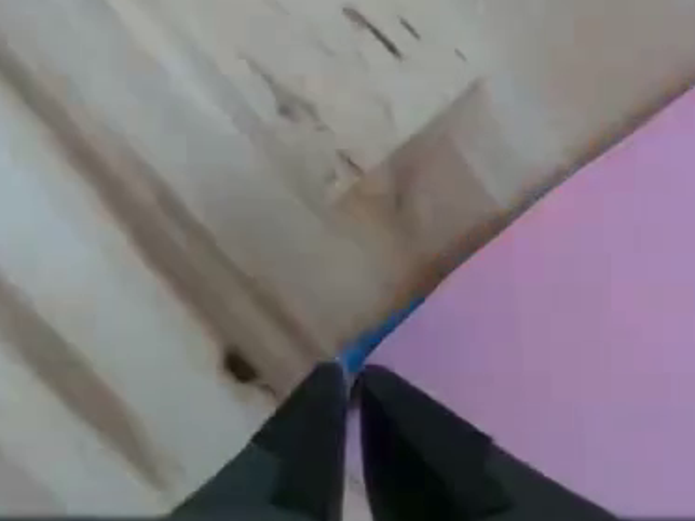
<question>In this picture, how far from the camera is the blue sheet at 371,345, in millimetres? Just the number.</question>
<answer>128</answer>
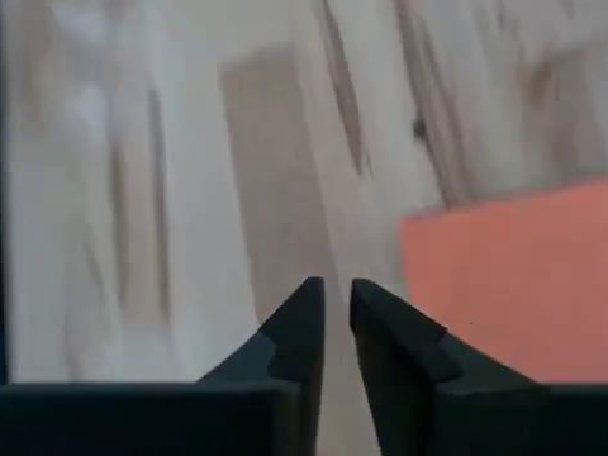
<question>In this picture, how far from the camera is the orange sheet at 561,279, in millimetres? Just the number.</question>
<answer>151</answer>
